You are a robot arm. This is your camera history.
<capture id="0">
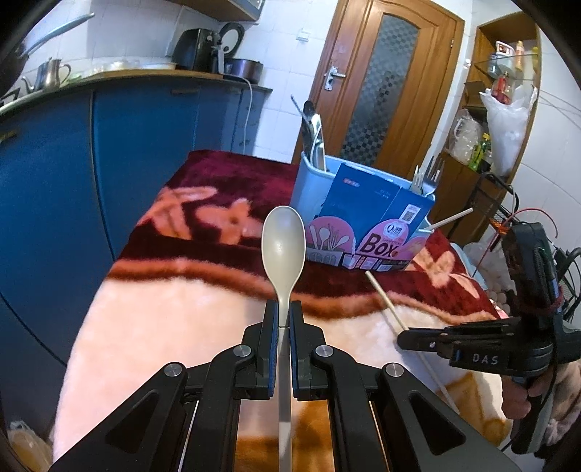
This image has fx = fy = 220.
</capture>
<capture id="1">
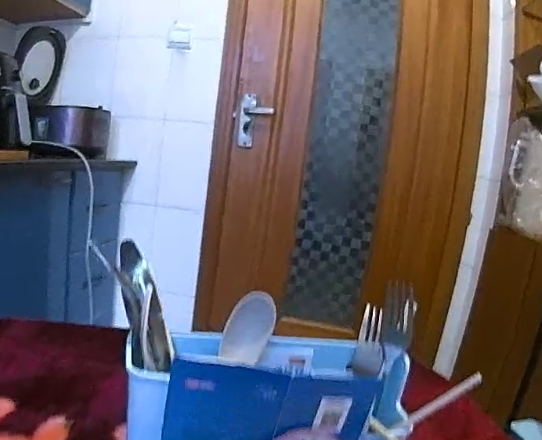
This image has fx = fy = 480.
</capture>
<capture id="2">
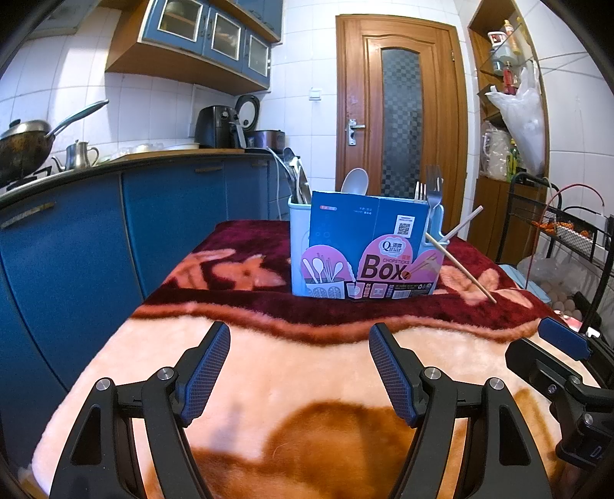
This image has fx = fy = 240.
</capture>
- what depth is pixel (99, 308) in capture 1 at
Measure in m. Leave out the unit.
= 1.522
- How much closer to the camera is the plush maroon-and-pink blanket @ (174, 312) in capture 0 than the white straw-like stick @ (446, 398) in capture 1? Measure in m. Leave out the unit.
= 0.121
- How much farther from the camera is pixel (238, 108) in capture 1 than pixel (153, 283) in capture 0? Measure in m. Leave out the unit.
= 1.386
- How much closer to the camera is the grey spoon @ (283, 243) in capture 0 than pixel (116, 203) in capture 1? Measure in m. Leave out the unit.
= 1.433
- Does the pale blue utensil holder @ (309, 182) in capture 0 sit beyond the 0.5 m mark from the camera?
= no
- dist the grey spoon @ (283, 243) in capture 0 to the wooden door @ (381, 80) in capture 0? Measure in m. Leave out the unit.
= 1.517
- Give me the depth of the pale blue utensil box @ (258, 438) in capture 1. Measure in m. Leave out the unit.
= 0.251
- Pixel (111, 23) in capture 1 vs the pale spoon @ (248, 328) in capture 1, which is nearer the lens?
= pale spoon @ (248, 328) in capture 1
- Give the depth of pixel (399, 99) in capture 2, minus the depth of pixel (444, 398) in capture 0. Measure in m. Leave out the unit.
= 1.005
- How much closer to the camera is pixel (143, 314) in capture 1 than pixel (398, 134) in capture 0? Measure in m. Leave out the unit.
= 0.935
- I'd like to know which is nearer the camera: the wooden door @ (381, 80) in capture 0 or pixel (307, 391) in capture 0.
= pixel (307, 391) in capture 0
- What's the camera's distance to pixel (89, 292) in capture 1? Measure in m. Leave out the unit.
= 1.428
